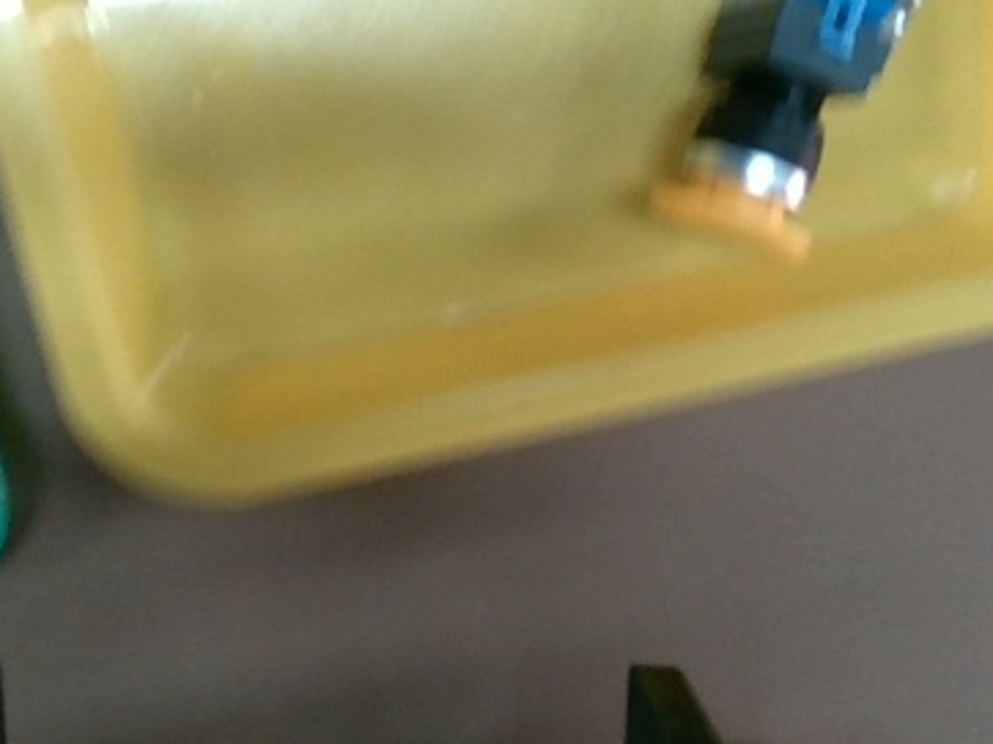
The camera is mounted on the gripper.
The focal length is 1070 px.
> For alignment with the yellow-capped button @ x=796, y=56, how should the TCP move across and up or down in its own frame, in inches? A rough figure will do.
right by 4 inches, up by 4 inches
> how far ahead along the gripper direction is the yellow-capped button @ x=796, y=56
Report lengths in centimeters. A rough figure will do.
8 centimeters
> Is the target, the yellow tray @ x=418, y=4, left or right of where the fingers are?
right
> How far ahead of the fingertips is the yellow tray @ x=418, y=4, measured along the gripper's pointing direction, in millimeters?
106 millimeters
